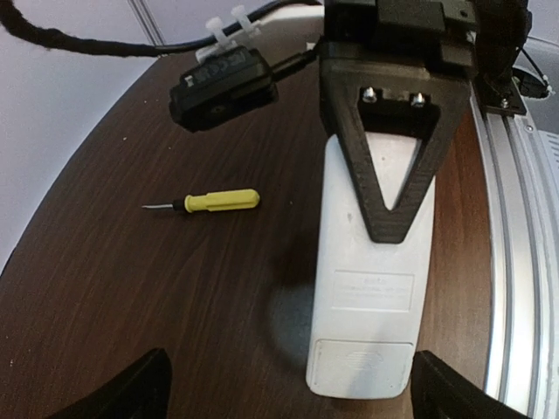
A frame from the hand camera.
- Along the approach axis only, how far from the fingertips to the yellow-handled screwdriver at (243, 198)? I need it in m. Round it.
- Estimated 0.21 m.
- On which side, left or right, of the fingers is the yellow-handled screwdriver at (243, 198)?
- Confirmed: left.
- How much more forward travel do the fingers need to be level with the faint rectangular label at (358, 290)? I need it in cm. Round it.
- About 4 cm.
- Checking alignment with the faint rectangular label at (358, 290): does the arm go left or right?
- Looks like right.
